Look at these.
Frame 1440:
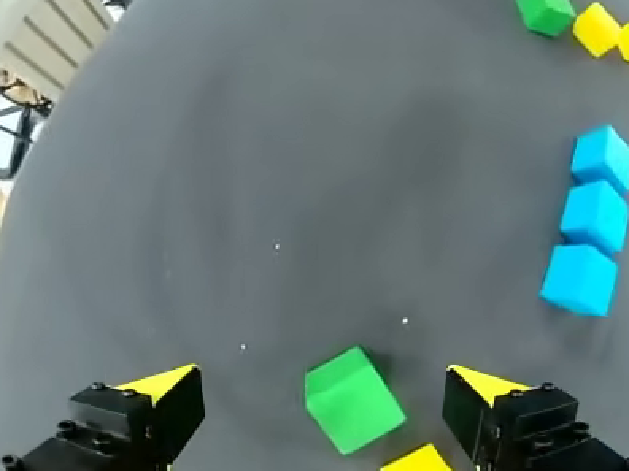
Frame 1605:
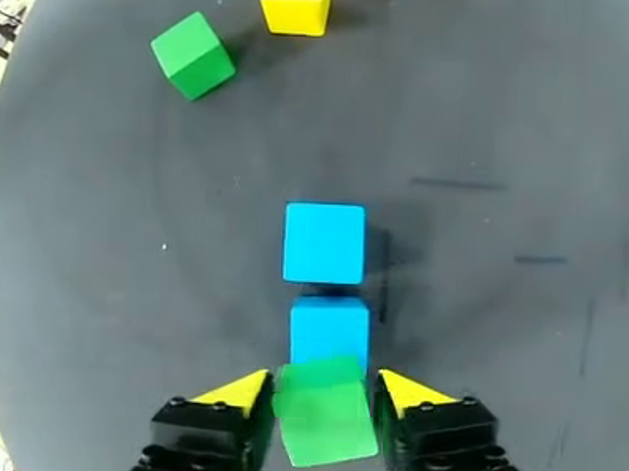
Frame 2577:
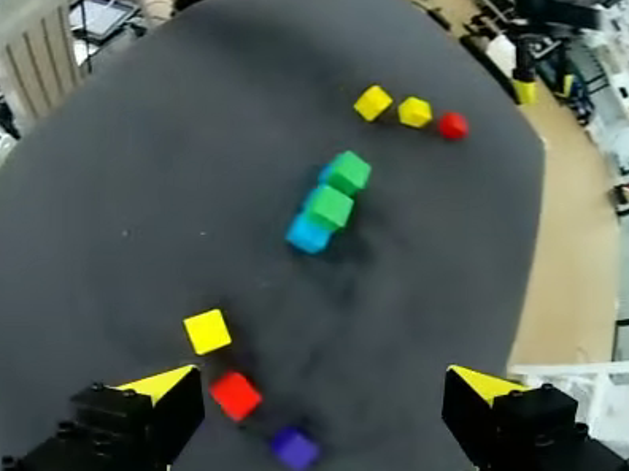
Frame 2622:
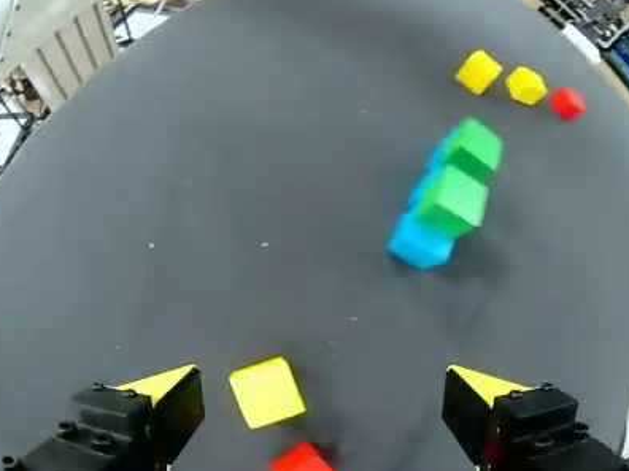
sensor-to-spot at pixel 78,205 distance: 199 mm
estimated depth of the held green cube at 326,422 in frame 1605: 93 mm
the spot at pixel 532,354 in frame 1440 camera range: 149 mm
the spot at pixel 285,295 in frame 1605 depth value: 156 mm
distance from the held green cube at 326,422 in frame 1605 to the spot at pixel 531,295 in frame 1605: 127 mm
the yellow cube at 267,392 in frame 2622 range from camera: 157 mm
